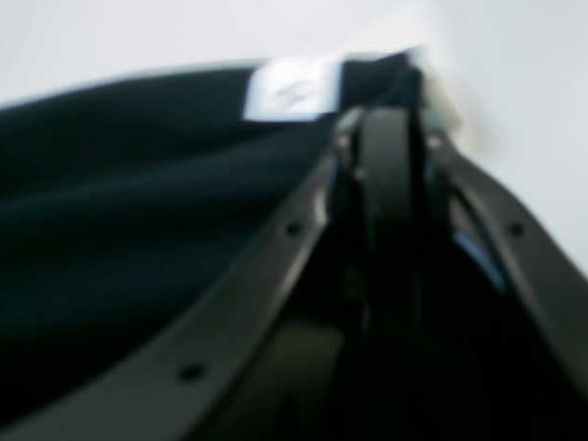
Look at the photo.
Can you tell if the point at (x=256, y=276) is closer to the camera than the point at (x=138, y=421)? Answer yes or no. No.
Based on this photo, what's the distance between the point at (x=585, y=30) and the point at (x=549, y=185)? Approx. 10.1 centimeters.
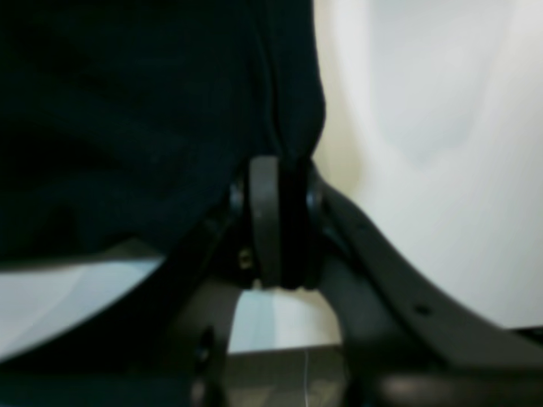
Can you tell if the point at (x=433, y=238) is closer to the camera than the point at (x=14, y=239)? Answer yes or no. No.
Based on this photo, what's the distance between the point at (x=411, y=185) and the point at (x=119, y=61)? Approx. 14.7 centimeters.
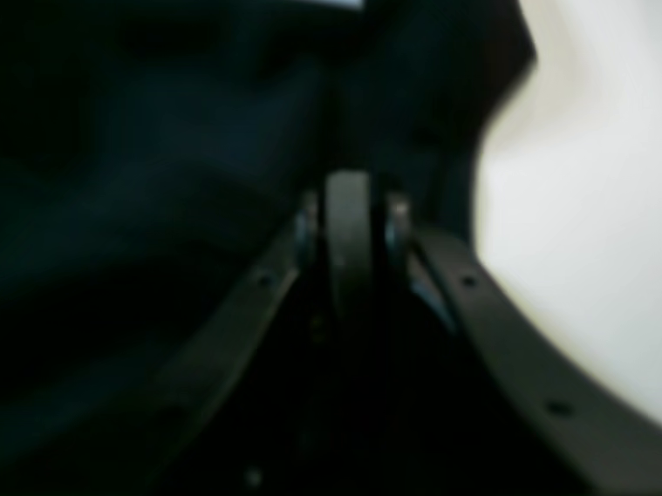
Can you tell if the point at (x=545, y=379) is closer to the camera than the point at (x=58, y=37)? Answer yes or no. Yes.
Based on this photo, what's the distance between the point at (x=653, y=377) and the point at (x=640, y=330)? Approx. 1.3 centimeters.
